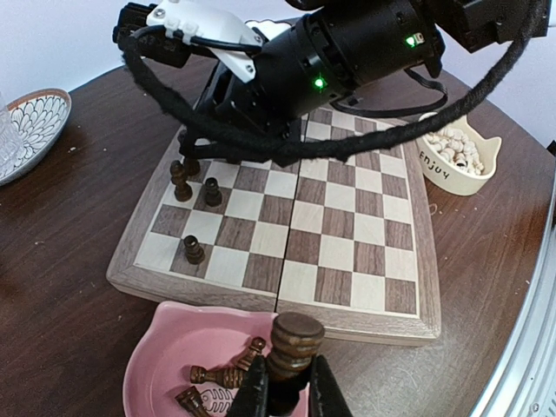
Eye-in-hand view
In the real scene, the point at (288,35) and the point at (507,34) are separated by 124 mm, point to point.
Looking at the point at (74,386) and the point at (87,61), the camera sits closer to the point at (74,386).
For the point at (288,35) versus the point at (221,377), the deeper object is the point at (221,377).
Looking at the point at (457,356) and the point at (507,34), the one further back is the point at (457,356).
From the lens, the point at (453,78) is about 555 mm away.
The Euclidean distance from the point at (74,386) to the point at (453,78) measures 828 mm.
